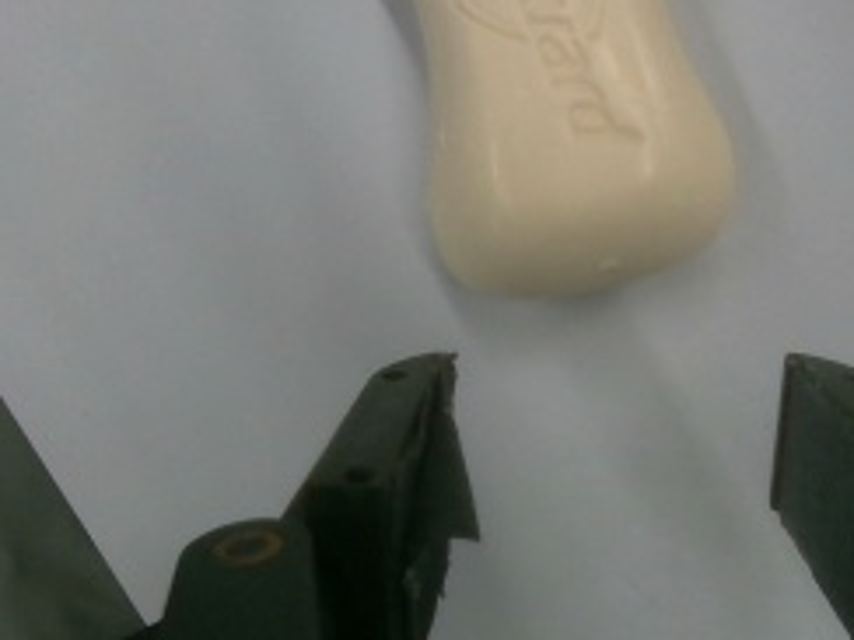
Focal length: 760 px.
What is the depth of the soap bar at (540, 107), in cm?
12.3
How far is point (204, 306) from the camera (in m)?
0.153
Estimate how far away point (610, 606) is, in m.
0.161
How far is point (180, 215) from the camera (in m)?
0.150
